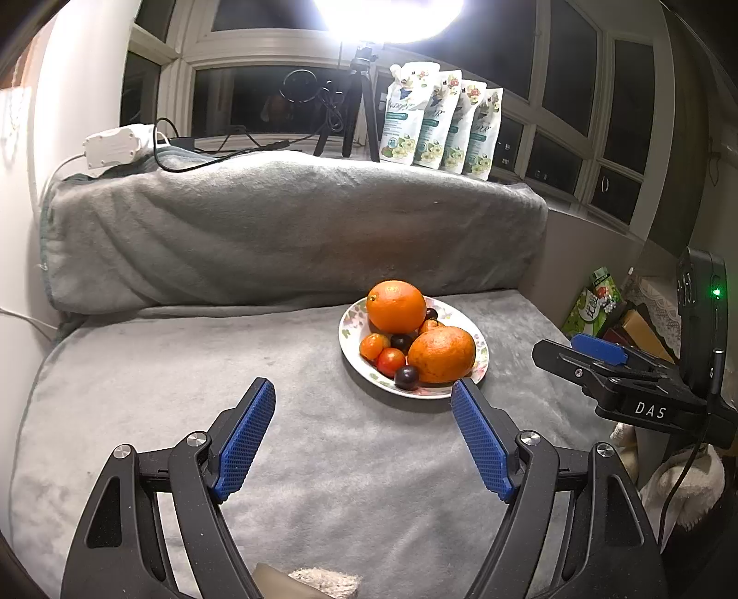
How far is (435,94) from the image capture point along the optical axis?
0.46 metres

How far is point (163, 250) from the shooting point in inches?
10.80

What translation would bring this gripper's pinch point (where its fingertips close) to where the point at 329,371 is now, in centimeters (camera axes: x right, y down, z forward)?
(-3.8, 3.7, 17.3)

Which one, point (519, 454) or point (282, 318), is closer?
point (519, 454)

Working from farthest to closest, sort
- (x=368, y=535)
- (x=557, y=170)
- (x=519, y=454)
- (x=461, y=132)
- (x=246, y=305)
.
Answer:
(x=557, y=170) → (x=461, y=132) → (x=246, y=305) → (x=368, y=535) → (x=519, y=454)

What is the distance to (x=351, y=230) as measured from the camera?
338mm

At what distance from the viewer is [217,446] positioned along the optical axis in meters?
0.07

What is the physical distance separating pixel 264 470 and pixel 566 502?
11.51 inches

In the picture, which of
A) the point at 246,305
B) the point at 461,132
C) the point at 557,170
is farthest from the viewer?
the point at 557,170

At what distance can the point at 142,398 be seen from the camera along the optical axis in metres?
0.22

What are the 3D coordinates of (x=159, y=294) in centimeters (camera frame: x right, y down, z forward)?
(-27.6, -1.5, 31.1)

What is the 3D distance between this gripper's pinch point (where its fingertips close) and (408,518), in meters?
0.15

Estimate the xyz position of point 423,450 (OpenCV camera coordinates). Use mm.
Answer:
(55, 134, 233)

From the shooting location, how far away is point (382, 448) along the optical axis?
0.766 ft

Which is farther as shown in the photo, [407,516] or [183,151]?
[183,151]

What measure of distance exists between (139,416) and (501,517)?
355mm

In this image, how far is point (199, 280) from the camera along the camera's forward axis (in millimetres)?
315

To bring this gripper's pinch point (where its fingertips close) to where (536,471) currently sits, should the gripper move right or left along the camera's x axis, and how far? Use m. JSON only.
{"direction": "right", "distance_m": 0.048}

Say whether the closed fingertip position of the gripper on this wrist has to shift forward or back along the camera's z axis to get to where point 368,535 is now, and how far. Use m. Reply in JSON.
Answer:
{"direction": "forward", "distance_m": 0.032}

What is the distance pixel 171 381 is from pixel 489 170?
68.4 cm

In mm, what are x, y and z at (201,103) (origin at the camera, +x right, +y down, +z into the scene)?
(-602, -754, 723)

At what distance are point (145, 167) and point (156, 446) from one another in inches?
12.48

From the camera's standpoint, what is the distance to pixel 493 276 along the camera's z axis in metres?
0.48

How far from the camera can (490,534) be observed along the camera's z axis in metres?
0.16

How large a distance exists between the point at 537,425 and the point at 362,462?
7.88 inches

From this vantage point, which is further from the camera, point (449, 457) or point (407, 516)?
point (449, 457)

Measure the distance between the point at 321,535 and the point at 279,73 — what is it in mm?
1208
